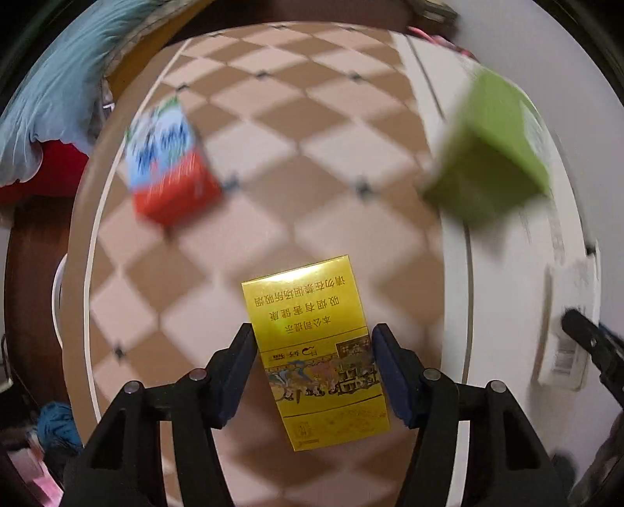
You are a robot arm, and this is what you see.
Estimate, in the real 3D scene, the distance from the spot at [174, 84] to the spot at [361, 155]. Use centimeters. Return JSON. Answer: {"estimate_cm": 20.8}
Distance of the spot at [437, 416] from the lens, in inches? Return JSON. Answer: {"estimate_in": 2.1}
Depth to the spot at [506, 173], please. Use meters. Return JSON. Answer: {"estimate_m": 0.081}
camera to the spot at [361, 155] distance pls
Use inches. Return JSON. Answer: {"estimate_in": 5.8}
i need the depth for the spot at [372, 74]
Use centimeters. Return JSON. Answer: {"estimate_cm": 16.3}
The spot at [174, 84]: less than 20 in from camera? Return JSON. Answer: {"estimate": true}
